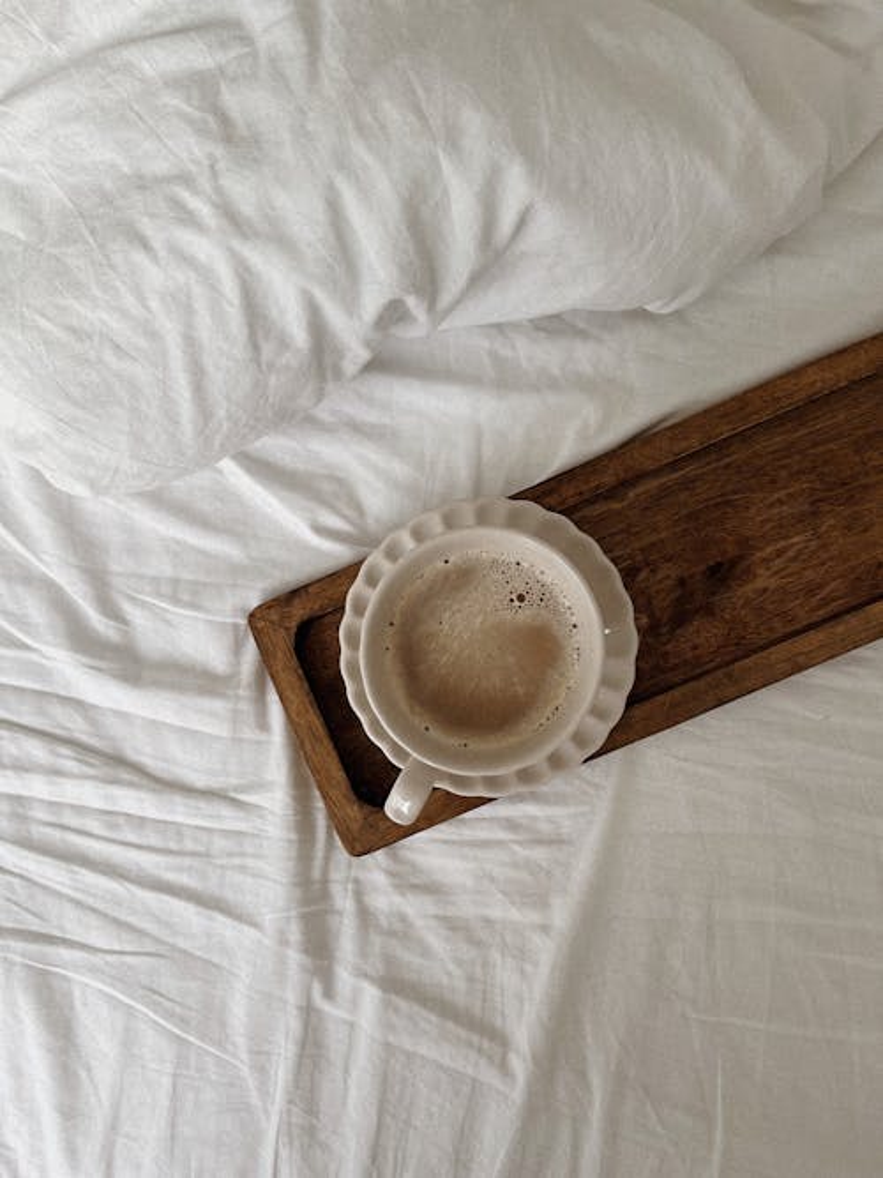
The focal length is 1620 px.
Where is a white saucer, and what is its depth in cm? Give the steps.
Position in the image: (585, 566)
Endpoints: (369, 555), (627, 696)
Size in the image = √((627 − 369)² + (696 − 555)²) = 294 px
Real size ≈ 13.5 cm
Distance = focal length × real size ÷ size in the image = 1620 × 13.5 ÷ 294 = 74.4 cm
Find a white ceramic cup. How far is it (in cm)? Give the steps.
Position in the image: (451, 753)
Endpoints: (405, 820), (535, 537)
Size in the image = √((535 − 405)² + (820 − 537)²) = 311 px
Real size ≈ 14.1 cm
Distance = focal length × real size ÷ size in the image = 1620 × 14.1 ÷ 311 = 73.4 cm
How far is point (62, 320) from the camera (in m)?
0.647
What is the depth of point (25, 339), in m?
0.648
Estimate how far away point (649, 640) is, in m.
0.759
